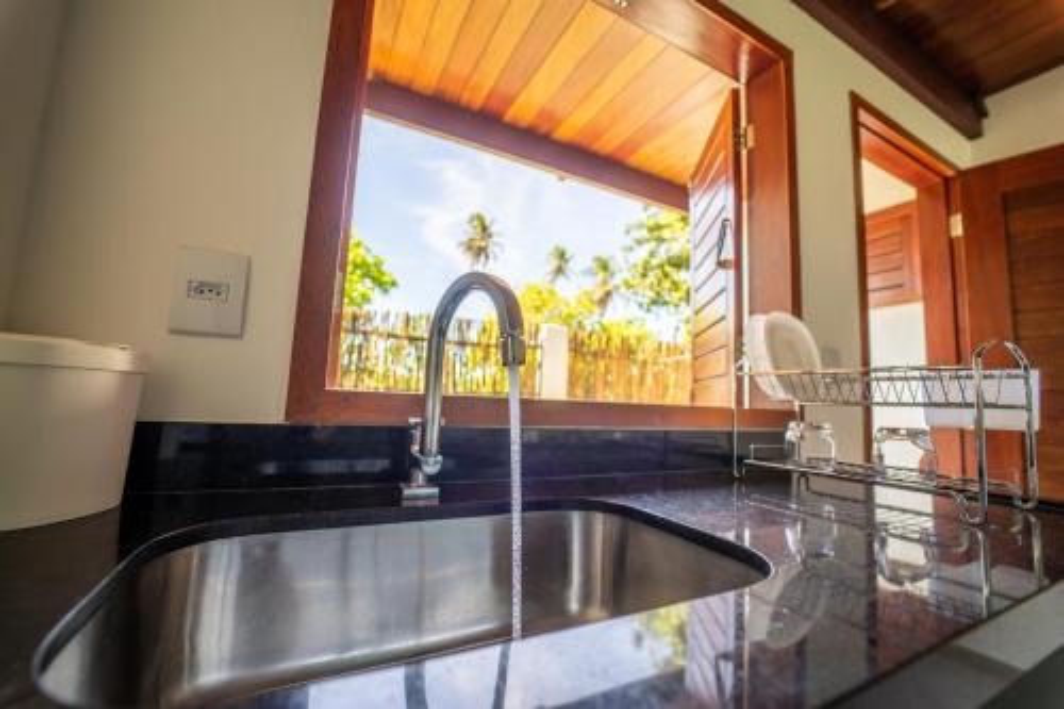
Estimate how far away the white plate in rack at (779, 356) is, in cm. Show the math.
Edge pixels: (783, 311), (783, 401)
True size ≈ 21.1 cm
Apparent size = 401 - 311 = 90 px
Focal length ≈ 460 px
Distance = focal length × true size / apparent size = 460 × 21.1 / 90 = 107.8 cm
